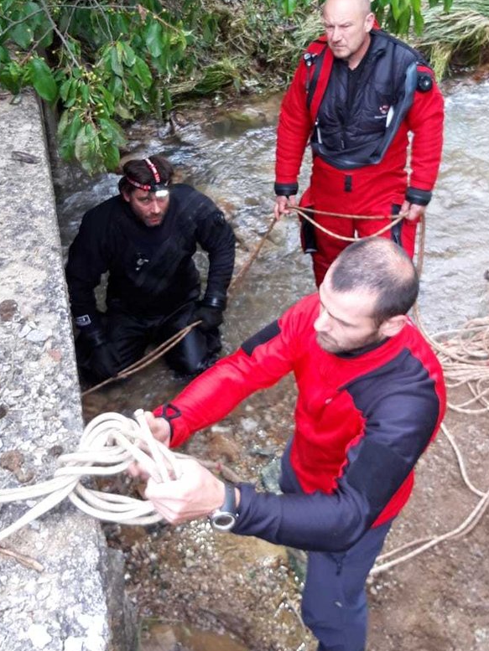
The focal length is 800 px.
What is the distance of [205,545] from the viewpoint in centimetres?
318

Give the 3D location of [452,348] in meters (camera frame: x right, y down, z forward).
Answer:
(1.09, 0.12, 4.21)

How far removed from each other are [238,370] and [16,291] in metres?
0.84

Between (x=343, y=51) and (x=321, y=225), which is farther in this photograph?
(x=321, y=225)

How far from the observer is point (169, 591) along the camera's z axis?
3017 millimetres

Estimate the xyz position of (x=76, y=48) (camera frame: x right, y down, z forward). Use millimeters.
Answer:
(-719, -1189, 3336)

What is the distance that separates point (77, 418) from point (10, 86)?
1.62m

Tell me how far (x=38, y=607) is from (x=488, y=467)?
2.41 m

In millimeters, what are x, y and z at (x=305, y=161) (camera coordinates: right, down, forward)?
(468, -1259, 6037)

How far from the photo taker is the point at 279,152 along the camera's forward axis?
13.6 feet

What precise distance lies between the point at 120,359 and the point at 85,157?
1.33 m

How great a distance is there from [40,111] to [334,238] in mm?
1662

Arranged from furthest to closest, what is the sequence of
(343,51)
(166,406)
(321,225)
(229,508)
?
(321,225) → (343,51) → (166,406) → (229,508)

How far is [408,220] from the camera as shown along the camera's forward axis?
4.07 meters

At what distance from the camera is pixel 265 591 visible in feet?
9.94

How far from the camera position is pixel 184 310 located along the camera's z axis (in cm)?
431

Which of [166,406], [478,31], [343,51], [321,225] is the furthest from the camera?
[478,31]

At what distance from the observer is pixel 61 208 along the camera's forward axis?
17.8 feet

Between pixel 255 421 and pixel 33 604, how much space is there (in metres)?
2.21

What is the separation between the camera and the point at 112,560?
6.77 feet

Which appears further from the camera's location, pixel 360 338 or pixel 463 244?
pixel 463 244

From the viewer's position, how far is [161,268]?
3.99 m
